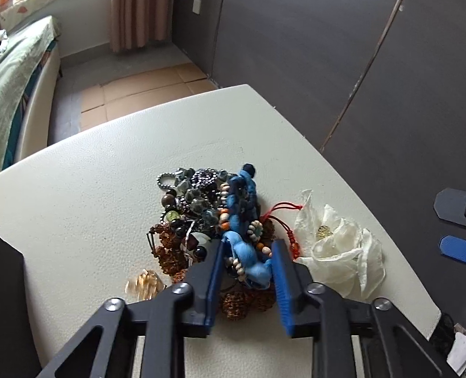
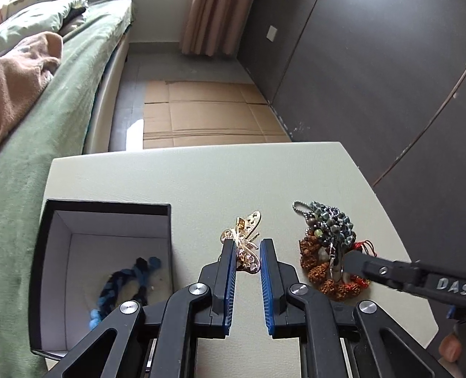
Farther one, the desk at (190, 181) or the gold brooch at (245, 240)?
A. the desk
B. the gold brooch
A
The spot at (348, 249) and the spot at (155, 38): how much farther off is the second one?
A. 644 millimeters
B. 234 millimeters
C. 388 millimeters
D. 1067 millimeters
D
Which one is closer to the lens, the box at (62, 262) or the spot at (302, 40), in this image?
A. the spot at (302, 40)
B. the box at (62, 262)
B
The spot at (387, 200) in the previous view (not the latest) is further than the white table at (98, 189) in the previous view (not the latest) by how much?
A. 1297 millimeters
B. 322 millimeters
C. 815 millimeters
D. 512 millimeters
B
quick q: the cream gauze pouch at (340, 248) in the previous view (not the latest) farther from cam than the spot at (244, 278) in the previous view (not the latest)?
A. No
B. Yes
B
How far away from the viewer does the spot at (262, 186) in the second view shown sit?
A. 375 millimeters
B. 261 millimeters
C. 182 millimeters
B
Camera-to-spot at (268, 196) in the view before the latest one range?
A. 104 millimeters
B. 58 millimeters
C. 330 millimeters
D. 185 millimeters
D
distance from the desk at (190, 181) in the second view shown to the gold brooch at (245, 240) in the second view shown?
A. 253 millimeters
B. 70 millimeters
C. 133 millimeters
C
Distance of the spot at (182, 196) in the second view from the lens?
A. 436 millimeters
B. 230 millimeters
B
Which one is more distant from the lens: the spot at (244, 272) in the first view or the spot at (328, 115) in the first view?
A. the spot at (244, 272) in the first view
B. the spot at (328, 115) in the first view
B
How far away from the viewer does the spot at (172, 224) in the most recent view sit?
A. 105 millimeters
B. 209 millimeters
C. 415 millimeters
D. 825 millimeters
B
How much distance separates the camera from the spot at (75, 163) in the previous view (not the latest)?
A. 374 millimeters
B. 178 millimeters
B
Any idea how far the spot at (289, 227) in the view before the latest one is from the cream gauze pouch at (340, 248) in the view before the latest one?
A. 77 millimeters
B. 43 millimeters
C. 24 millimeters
B
